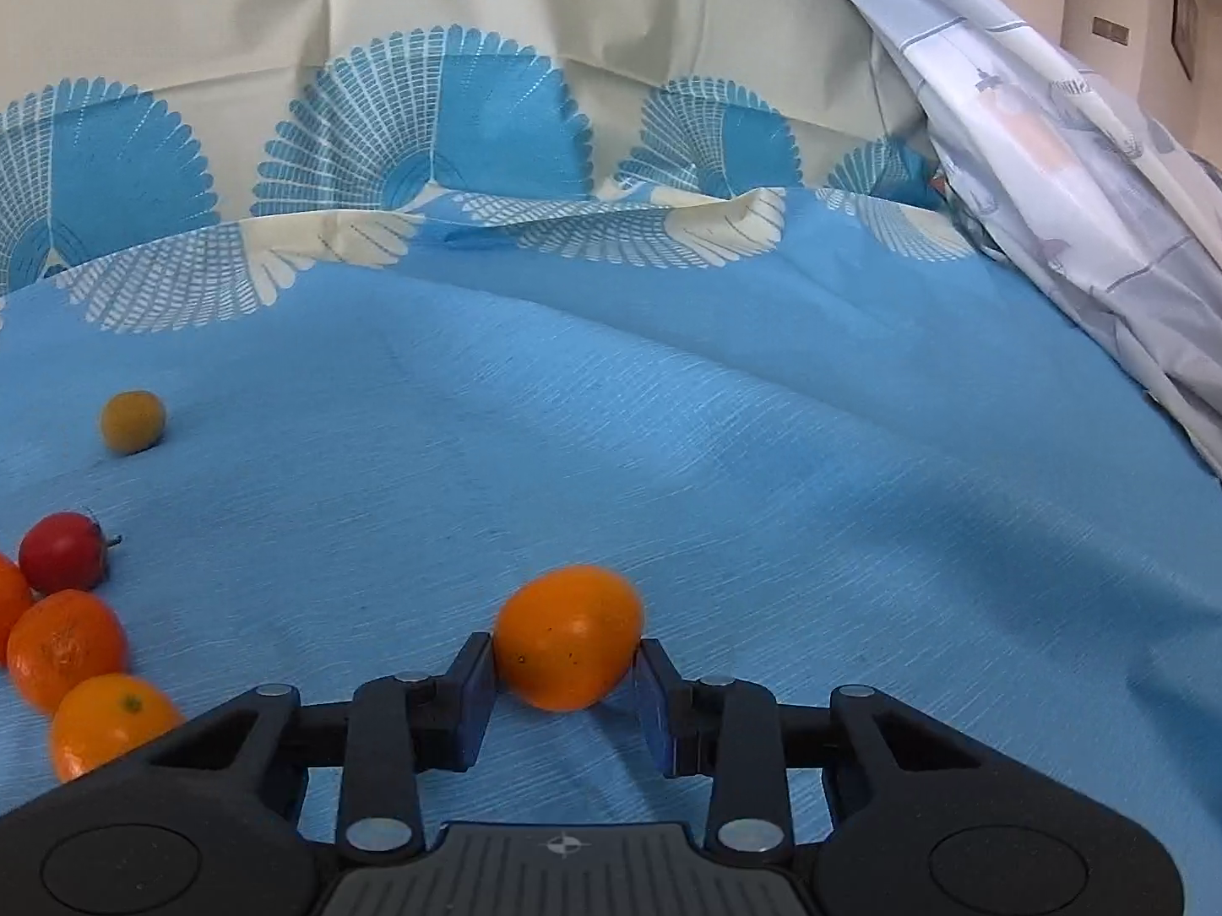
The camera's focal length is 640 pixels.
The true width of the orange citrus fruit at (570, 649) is 3.1cm.
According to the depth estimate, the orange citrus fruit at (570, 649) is 12.3cm from the camera.
